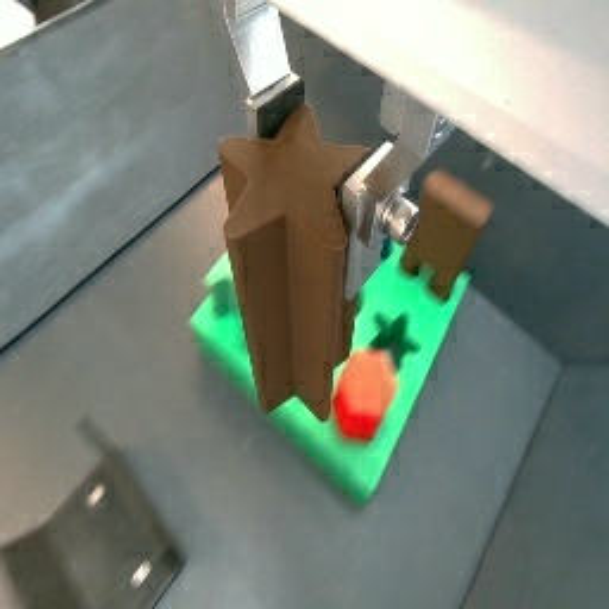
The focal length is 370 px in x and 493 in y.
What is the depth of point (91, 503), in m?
0.363
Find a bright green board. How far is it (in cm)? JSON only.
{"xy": [353, 467], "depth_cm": 34.4}
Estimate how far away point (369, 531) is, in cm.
36.9
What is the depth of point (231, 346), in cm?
39.0
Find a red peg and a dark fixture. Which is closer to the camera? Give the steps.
Red peg: pixel (362, 396), depth ~ 31.7 cm
Dark fixture: pixel (96, 536), depth ~ 35.2 cm
Depths: 31.7 < 35.2
Closer: red peg
